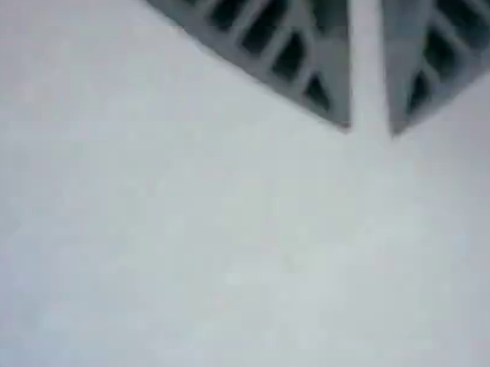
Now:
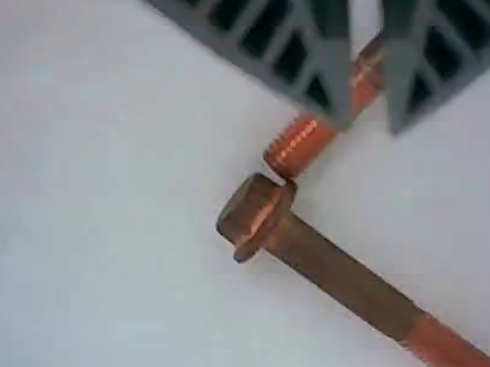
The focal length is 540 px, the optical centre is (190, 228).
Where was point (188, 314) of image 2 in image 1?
[8, 280]
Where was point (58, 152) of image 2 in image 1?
out of view
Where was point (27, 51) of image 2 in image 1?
out of view
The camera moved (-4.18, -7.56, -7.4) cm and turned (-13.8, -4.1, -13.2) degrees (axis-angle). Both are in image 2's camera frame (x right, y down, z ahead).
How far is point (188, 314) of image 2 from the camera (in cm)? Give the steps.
Match in image 1: (8, 280)
Lens distortion: small
With the camera's turn undone = (8, 280) rotated by (13.8, 4.1, 13.2) degrees = (56, 112)
Parallax in y = 112 - 314 = -202 px
Pixels from centre = 112 - 228 = -116 px
Depth = (focal length × move down - pixels from centre × move ahead) / parallax = (540 × (-7.56) - (-116) × (-7.4)) / (-202) = (-4082.4 - 858.4) / (-202) = -4940.8 / (-202) = 24.5 cm
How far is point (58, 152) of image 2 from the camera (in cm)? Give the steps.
Match in image 1: out of view, so can't triangulate
Estimated depth ≈ 25.2 cm
